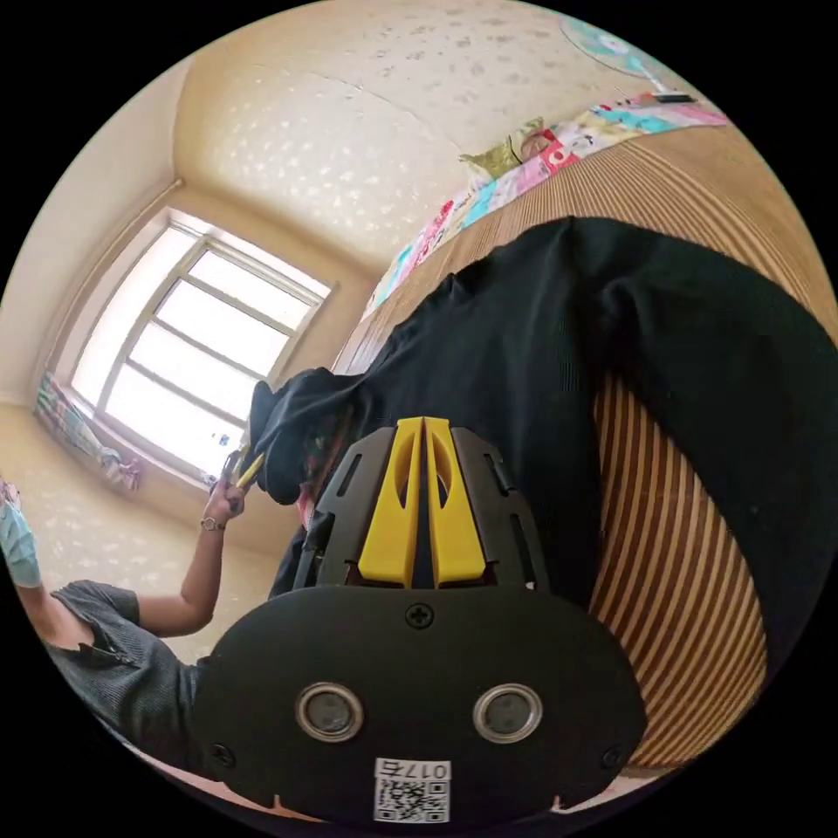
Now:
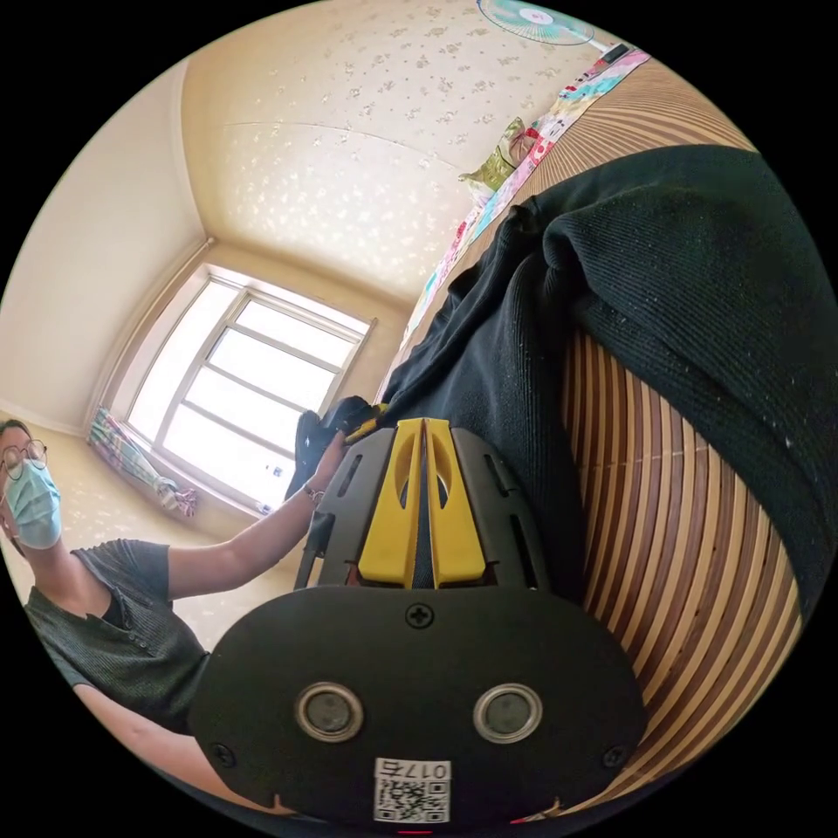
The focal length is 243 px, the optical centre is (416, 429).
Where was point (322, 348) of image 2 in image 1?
[278, 308]
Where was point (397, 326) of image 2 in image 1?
[360, 293]
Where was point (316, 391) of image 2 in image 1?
[267, 354]
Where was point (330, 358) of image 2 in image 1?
[285, 319]
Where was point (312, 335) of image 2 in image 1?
[270, 294]
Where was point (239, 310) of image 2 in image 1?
[194, 260]
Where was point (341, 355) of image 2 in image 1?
[297, 317]
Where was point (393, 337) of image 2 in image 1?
[354, 304]
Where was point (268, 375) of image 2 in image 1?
[218, 334]
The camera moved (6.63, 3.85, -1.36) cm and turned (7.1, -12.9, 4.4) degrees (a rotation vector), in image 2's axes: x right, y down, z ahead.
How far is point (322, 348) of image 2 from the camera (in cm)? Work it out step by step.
In image 1: (278, 308)
Lens distortion: too large to triangulate
Estimated depth ~ 229.8 cm
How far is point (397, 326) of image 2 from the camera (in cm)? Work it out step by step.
In image 1: (360, 293)
Lens distortion: too large to triangulate
Estimated depth ~ 231.8 cm
